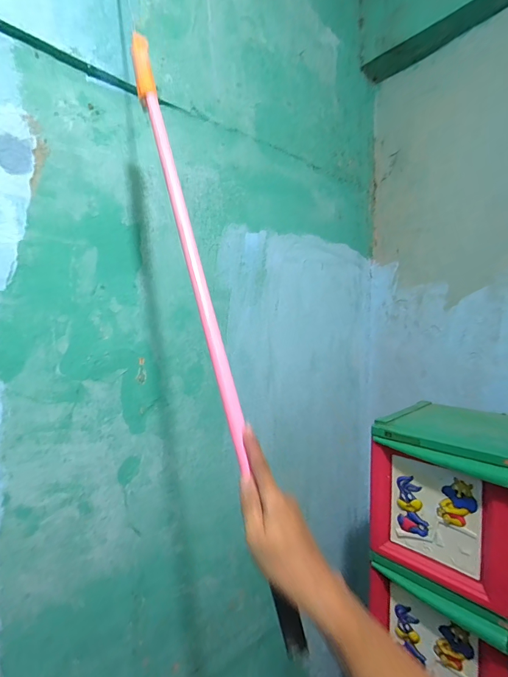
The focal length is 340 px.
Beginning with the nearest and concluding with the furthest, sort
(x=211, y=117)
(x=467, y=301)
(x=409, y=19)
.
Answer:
1. (x=211, y=117)
2. (x=467, y=301)
3. (x=409, y=19)

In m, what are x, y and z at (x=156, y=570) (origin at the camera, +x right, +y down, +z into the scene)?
(-0.243, 0.578, 0.853)

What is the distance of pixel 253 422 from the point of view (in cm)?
109.4

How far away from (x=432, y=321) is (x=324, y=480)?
72.6 centimetres

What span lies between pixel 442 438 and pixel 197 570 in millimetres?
726

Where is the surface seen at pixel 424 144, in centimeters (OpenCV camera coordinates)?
(67.1, -76.2, 134.7)

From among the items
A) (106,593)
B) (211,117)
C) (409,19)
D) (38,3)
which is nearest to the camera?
(38,3)

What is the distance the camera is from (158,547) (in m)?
0.856

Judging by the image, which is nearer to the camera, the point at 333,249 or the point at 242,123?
the point at 242,123

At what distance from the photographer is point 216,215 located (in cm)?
95.2

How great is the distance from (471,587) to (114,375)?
0.896 m

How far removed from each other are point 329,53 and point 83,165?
1.084m

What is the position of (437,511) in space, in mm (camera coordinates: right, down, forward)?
(419, 396, 785)

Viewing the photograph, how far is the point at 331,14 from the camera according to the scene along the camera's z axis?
49.62 inches

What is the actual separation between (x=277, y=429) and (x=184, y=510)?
15.33 inches

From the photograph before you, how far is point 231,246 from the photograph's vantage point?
38.83 inches

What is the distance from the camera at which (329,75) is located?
126.4cm

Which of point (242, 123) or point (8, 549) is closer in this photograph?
point (8, 549)

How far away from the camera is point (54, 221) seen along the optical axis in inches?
27.08

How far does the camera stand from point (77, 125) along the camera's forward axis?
27.96 inches

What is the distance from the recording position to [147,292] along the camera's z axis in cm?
81.8

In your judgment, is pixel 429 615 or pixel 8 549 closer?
pixel 8 549

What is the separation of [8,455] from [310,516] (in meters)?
1.012
